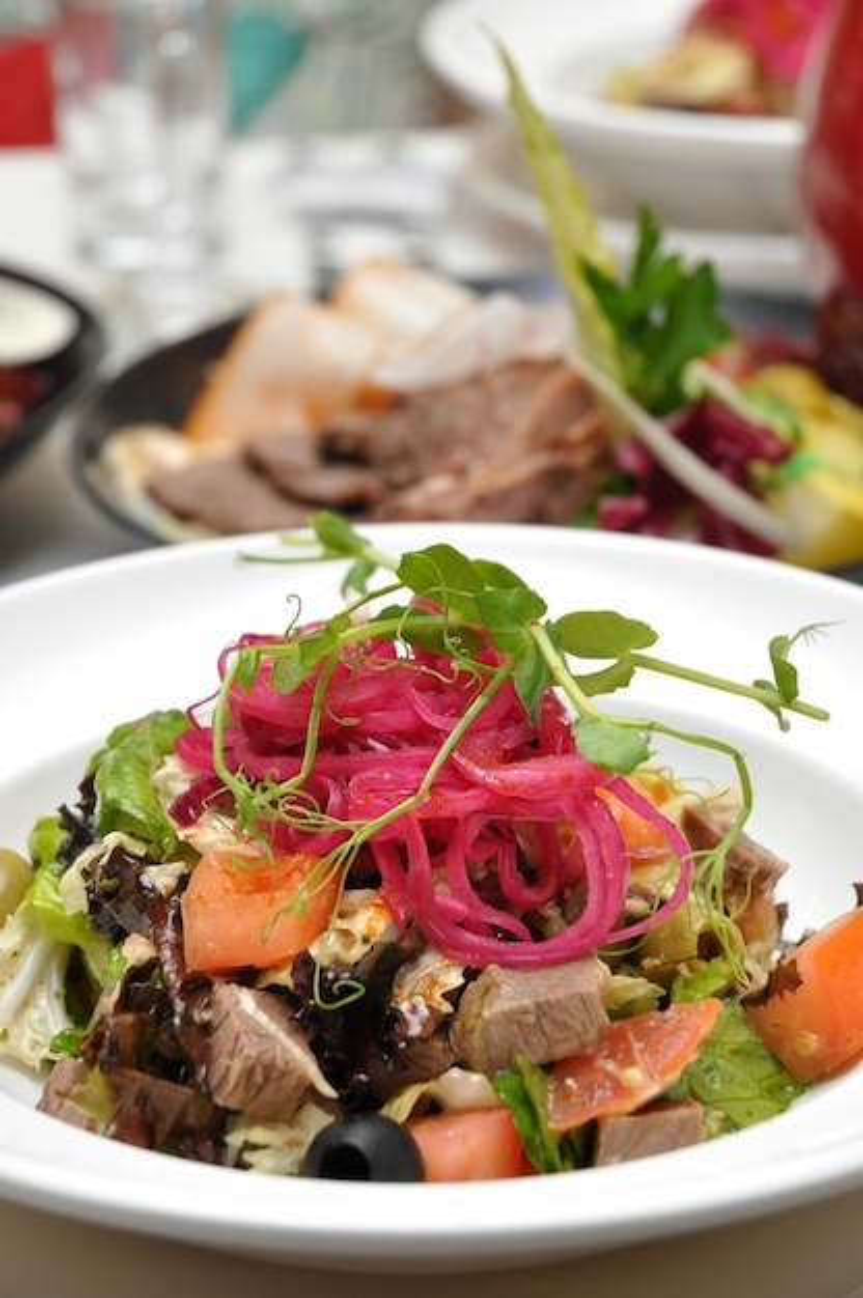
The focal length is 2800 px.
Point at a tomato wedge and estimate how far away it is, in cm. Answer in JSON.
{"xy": [629, 1064], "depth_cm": 55.2}
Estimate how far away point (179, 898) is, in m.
0.570
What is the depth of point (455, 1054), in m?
0.556
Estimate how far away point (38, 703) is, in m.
0.639
